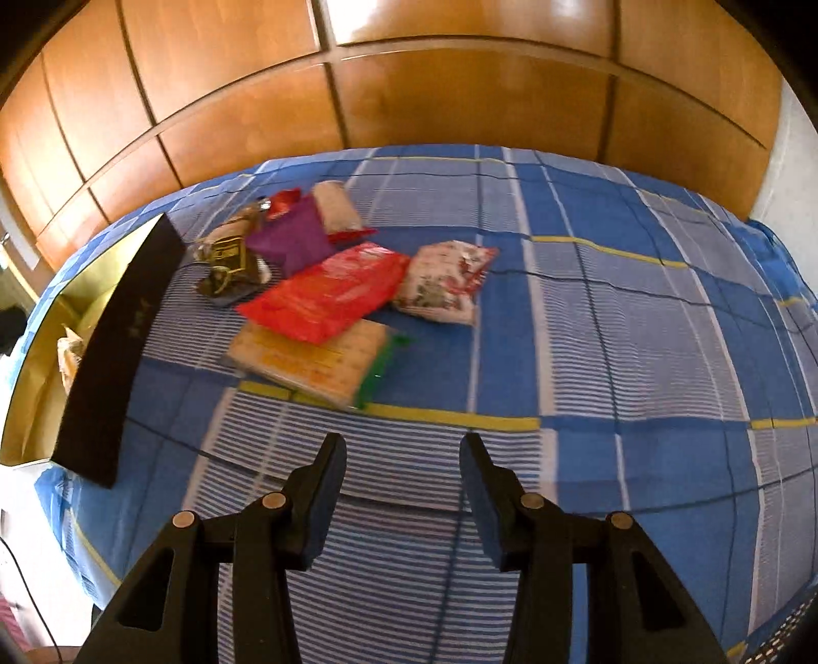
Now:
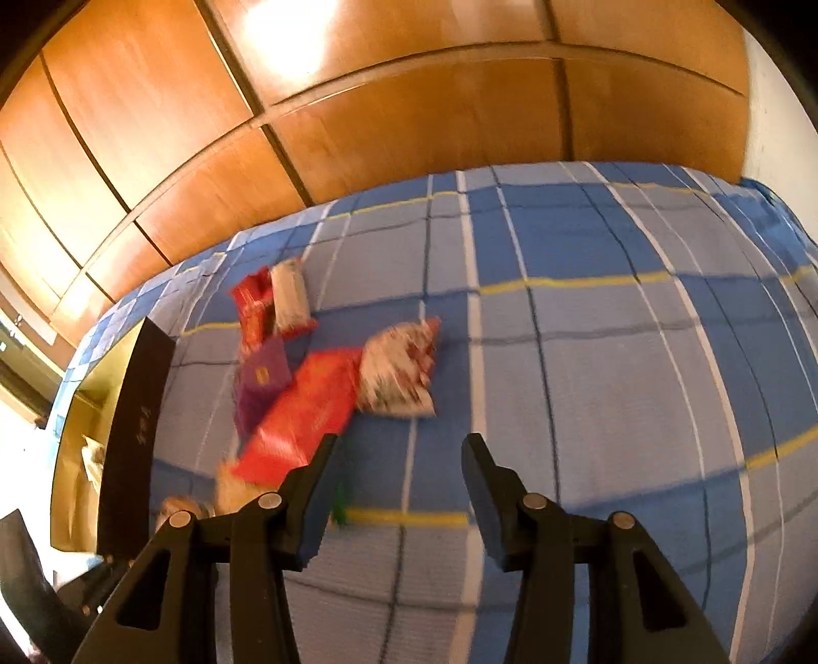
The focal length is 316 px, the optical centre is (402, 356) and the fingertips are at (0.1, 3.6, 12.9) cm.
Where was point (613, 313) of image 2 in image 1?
[643, 281]
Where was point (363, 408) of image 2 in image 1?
[398, 302]
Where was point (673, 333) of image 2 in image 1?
[690, 307]
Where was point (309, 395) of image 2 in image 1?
[347, 270]
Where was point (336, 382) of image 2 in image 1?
[380, 267]
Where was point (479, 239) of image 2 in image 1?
[528, 199]
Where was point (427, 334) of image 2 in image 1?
[482, 257]
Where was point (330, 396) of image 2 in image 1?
[371, 276]
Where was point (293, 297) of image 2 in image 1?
[336, 208]
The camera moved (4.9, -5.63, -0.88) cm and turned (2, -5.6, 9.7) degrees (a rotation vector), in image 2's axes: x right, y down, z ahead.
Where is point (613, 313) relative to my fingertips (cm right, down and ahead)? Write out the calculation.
Match in image 1: (643, 281)
Lens distortion: too large to triangulate
Depth by eye ≈ 18.0 cm
Right of the camera ≈ 14.5 cm
Down from the camera ≈ -2.9 cm
Offset = (right, down, depth) − fingertips = (14.5, -2.9, 18.0) − (0.1, 3.6, 12.9) = (14.4, -6.5, 5.1) cm
Between the fingers? no
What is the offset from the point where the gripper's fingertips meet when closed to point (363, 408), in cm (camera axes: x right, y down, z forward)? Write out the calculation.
Match in image 1: (398, 302)
Lens distortion: small
With the camera's turn undone = (398, 302) rotated by (-2, 5.6, -9.7) degrees = (421, 312)
Shift in y = 312 − 408 = -96 px
Pixels from centre = 312 − 356 = -44 px
Depth = (focal length × move down − pixels from centre × move ahead) / shift = (316 × (-5.63) − (-44) × (-0.88)) / (-96) = (-1779.08 − 38.72) / (-96) = -1817.8 / (-96) = 18.9 cm
Right of the camera = (x − centre x) × depth / focal length = (363 − 402) × 18.9 / 316 = -2.3 cm
Down from the camera = (y − centre y) × depth / focal length = (408 − 356) × 18.9 / 316 = 3.1 cm
Offset = (right, down, depth) − fingertips = (-2.3, 3.1, 18.9) − (0.1, 3.6, 12.9) = (-2.4, -0.5, 6.0) cm
Between the fingers? no
